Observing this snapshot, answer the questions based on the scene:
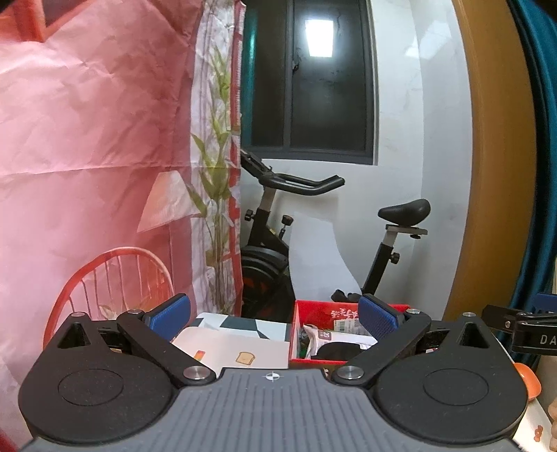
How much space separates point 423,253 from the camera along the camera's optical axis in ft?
3.91

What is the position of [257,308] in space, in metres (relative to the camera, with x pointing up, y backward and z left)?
(-0.366, -1.254, 0.079)

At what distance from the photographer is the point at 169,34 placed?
0.43m

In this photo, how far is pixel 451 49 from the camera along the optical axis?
0.70 meters

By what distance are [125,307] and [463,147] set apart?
3.878 ft

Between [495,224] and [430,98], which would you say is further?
[430,98]

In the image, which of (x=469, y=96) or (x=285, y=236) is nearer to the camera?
(x=469, y=96)

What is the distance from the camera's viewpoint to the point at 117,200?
39.8 centimetres

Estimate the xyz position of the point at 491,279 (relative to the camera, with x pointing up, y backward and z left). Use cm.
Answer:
(-17.0, -72.2, -82.8)

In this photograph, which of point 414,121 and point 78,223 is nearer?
point 78,223

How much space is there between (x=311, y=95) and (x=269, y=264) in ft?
3.39

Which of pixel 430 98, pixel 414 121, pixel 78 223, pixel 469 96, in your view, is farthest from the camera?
pixel 414 121

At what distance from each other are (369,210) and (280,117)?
77.1 centimetres

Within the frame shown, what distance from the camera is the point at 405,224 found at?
1.01 meters

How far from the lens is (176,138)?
0.56 m

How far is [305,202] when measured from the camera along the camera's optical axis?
1404mm

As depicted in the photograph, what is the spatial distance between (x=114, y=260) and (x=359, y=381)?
1.516 ft

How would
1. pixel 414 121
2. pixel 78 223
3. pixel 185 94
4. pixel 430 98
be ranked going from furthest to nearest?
pixel 414 121 → pixel 430 98 → pixel 185 94 → pixel 78 223

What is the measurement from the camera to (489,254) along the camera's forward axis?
706 millimetres

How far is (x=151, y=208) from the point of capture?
0.51 metres

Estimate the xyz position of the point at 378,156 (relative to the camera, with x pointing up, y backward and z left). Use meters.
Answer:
(0.422, -1.277, -0.562)

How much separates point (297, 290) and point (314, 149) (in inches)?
33.29

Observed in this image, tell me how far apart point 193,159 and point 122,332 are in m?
0.65
